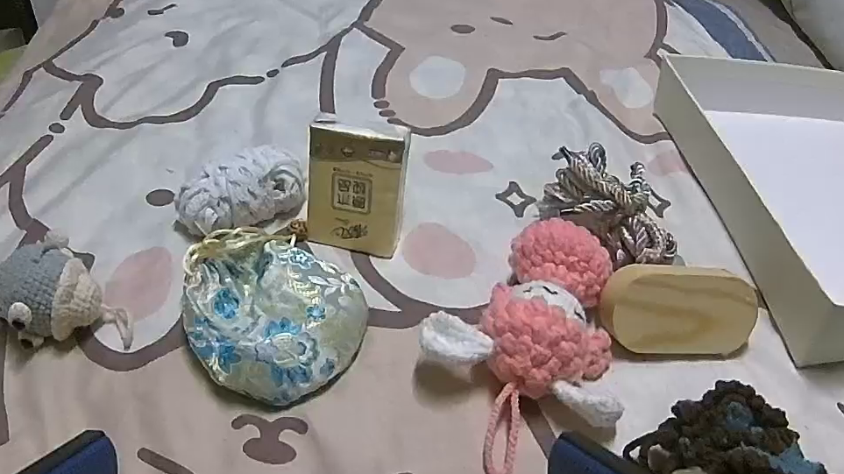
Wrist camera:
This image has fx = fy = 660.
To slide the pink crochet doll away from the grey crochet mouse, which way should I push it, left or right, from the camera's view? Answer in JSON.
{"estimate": "right"}
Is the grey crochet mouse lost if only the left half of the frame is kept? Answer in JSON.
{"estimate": "no"}
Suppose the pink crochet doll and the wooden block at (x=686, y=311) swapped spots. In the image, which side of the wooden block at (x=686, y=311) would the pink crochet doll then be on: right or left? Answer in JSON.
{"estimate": "right"}
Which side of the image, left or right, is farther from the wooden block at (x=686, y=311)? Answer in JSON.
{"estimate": "left"}
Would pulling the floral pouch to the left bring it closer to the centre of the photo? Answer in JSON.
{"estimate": "no"}
